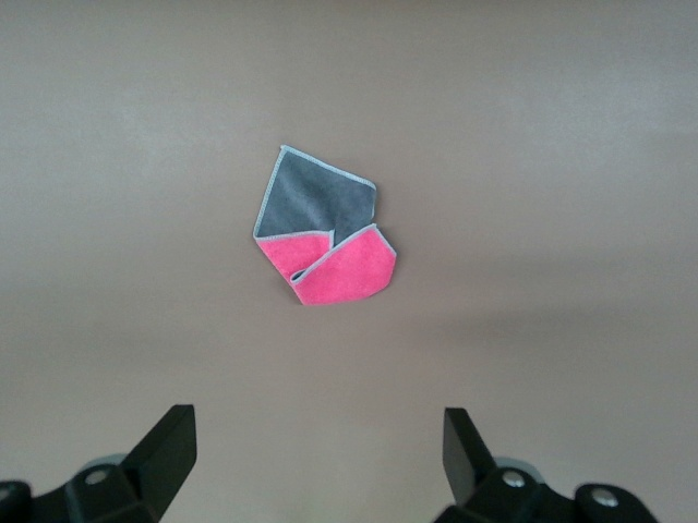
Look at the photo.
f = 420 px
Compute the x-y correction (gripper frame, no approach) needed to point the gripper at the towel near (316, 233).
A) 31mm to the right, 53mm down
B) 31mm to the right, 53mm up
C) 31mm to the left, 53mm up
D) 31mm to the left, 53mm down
C)
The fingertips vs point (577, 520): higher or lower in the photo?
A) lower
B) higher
B)
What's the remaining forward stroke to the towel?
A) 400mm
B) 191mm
A)
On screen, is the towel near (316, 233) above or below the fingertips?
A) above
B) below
A)
